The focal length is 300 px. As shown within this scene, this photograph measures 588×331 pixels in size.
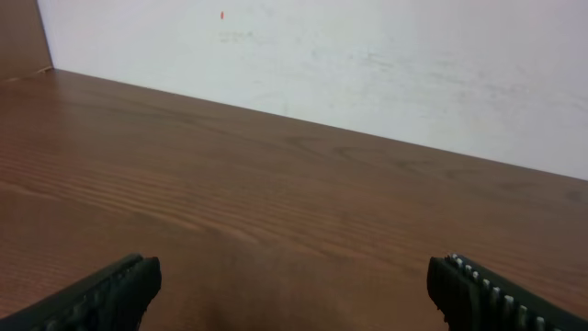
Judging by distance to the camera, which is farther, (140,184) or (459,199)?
(459,199)

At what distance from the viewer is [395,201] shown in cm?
44.7

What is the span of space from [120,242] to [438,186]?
47.0cm

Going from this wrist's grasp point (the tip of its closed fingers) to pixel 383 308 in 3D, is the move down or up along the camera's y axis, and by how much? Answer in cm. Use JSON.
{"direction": "down", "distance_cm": 10.5}

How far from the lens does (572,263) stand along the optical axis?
393 mm

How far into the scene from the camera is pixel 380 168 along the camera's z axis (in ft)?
1.72

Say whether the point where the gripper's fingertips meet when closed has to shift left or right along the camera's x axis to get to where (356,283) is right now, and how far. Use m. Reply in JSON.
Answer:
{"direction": "right", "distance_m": 0.064}

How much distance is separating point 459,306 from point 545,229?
0.50 metres

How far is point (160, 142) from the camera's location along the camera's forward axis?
1.559 feet

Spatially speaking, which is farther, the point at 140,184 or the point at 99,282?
the point at 140,184

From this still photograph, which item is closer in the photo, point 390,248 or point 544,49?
point 390,248

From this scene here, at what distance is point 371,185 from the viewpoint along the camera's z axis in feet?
1.55

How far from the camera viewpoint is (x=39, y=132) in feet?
1.46

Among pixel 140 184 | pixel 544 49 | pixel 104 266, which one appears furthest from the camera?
pixel 544 49

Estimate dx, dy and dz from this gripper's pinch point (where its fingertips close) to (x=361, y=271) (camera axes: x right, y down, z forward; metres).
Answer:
(0.072, 0.081, 0.230)

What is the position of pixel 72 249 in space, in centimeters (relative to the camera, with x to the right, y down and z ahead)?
(-22.0, 8.1, 29.0)

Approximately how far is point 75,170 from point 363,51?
50.1 cm

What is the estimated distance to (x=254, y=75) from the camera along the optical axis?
23.89 inches

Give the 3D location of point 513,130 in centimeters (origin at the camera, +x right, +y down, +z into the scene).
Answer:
(43.9, -7.4, 59.9)

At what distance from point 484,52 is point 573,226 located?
0.32 meters

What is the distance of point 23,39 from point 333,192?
66.9cm

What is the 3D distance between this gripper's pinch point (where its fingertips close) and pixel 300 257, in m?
0.24

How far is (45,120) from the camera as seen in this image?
0.47 meters

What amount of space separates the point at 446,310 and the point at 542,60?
0.63 metres

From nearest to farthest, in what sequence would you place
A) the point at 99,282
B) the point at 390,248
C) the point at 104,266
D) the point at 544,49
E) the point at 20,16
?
the point at 99,282 < the point at 104,266 < the point at 390,248 < the point at 544,49 < the point at 20,16

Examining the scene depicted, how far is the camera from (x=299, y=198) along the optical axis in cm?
41.5

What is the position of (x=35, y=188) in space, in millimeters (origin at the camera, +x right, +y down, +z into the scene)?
(-309, 25, 350)
